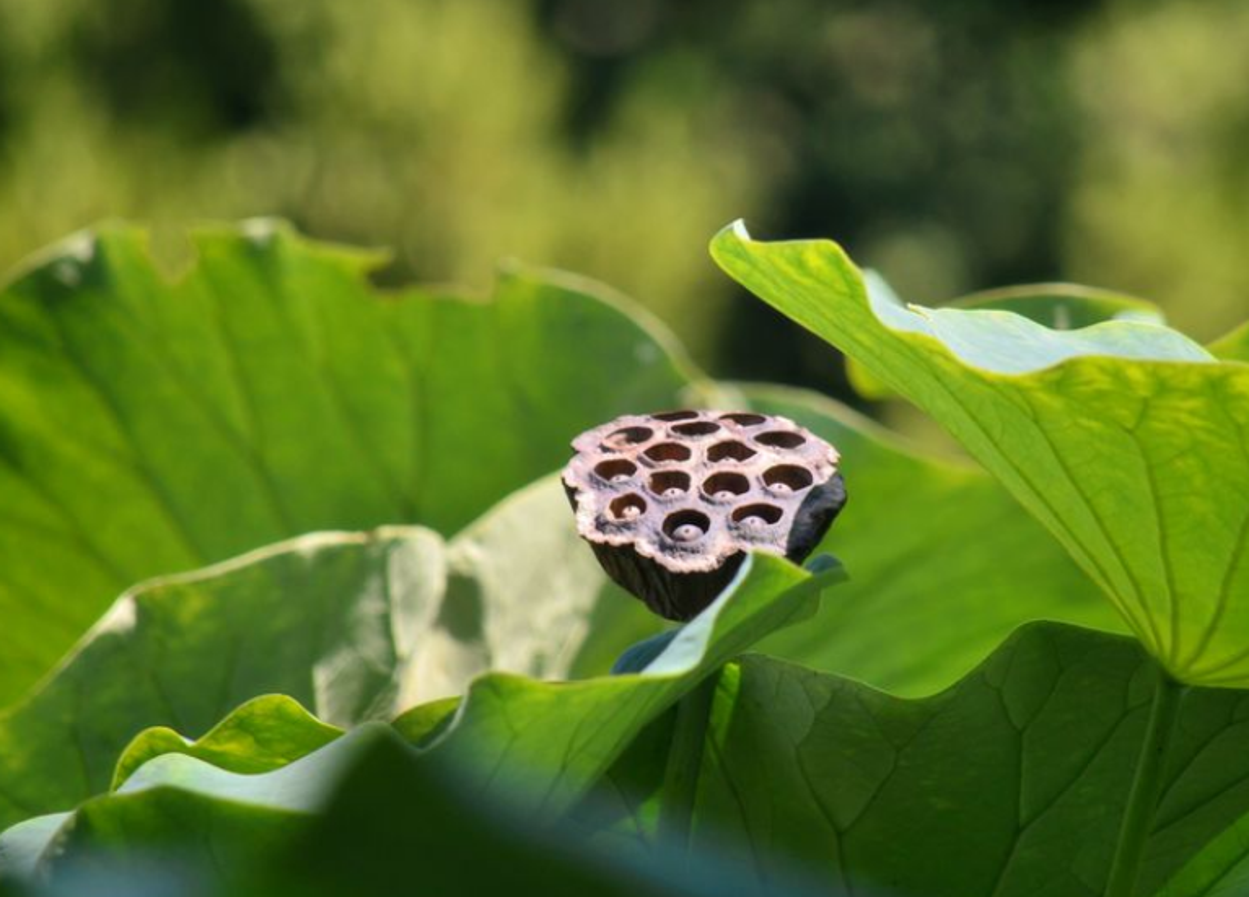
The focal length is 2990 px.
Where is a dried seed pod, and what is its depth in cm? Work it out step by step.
Location: (697, 498)
Opposite edges: (577, 515), (841, 482)
Size in pixels = sqrt((841 - 577)^2 + (515 - 482)^2) = 266 px
Actual size: about 8.2 cm
Distance from the camera = focal length * actual size / size in pixels = 2990 * 8.2 / 266 = 92.2 cm
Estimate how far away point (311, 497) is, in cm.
135.2
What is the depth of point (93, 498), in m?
1.33
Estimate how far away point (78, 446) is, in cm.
133.3
